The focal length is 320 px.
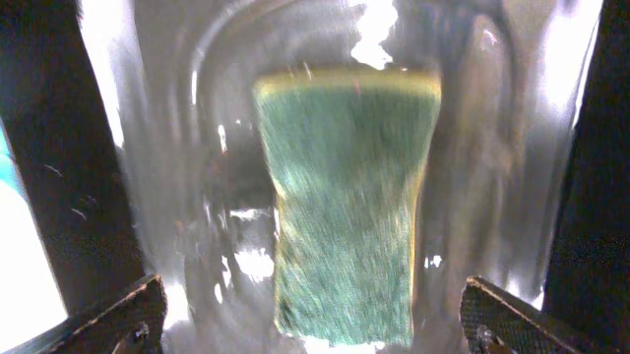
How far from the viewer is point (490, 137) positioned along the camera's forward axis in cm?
11.7

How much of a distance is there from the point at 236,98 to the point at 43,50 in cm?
6.2

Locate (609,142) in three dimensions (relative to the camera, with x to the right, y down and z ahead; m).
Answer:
(0.096, -0.011, 0.102)

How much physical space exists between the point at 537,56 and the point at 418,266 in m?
0.090

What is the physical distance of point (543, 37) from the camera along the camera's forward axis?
106 millimetres

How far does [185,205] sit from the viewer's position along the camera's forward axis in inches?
5.37

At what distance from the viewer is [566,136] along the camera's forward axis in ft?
0.375

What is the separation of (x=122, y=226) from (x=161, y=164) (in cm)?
3.1

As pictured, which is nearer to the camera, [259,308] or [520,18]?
[520,18]

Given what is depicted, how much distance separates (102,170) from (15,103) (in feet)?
0.116

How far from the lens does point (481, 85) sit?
11.2cm

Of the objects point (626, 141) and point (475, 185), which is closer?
point (626, 141)

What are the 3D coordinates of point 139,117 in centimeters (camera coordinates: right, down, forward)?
(-6.9, -2.3, 12.6)

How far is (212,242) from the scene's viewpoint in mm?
141

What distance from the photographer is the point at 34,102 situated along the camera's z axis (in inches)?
3.93

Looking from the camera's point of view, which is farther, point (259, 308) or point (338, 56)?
point (259, 308)

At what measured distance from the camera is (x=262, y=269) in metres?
0.144
